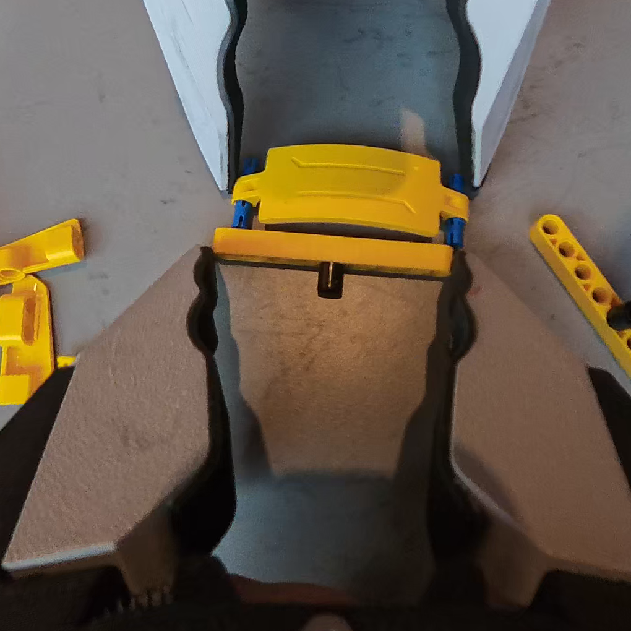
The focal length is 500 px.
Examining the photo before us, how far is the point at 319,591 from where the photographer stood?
13.8 centimetres

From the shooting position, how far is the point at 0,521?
68mm

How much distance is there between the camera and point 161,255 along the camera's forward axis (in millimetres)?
155

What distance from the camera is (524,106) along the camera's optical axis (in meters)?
0.158

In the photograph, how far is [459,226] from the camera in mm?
147

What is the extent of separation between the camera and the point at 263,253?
14.5cm

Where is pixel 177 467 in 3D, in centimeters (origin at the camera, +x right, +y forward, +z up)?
(-2.0, 7.4, -2.2)

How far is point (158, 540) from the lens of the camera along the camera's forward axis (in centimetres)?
6.7

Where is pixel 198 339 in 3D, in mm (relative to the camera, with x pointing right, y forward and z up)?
(-24, 105, -5)

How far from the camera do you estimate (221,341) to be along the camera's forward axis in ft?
0.492

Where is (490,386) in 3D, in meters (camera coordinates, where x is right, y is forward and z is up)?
(0.030, 0.086, -0.012)

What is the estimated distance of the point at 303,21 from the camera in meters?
0.166
